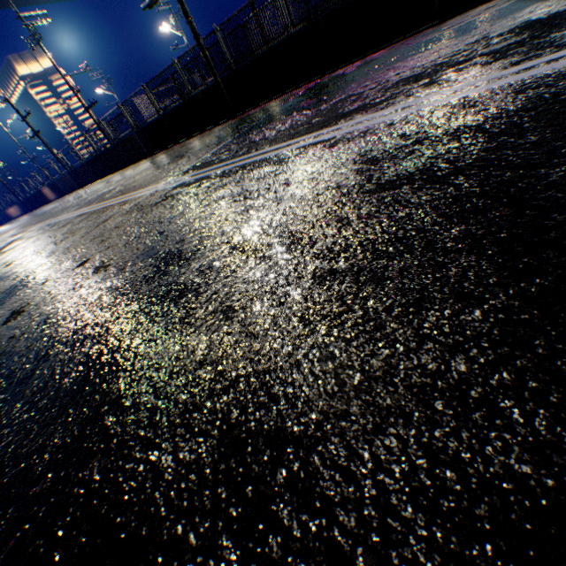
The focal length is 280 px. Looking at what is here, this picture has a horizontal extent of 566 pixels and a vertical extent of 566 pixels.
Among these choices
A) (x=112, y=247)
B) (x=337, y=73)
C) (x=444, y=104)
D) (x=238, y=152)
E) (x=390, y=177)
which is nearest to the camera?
(x=390, y=177)

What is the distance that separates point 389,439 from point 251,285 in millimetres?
818

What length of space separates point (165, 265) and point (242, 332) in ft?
3.54

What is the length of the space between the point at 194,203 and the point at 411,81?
2.74 m

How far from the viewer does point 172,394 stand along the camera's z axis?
3.04 ft

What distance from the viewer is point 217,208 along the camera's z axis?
241 centimetres

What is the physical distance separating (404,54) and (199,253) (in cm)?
595

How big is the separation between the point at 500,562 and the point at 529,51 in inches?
130

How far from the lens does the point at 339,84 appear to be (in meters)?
5.76

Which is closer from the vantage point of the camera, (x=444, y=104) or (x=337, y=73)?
(x=444, y=104)

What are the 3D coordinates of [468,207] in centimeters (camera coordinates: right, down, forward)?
(69, -28, 105)

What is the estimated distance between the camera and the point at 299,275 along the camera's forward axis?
1.16 meters

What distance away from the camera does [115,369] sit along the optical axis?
118 cm

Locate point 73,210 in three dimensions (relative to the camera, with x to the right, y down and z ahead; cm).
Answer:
(-634, -218, 858)

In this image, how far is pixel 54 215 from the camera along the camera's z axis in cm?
1080

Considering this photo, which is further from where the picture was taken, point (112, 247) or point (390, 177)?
point (112, 247)

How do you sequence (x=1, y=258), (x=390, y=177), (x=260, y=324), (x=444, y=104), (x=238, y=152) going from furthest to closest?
(x=1, y=258) → (x=238, y=152) → (x=444, y=104) → (x=390, y=177) → (x=260, y=324)

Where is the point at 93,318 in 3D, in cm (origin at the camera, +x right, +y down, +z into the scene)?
(-112, 21, 167)

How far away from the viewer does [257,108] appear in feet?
34.1

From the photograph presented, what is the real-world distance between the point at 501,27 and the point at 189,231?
14.6ft

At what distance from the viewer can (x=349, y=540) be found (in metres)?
0.49

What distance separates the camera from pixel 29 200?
97.7 feet
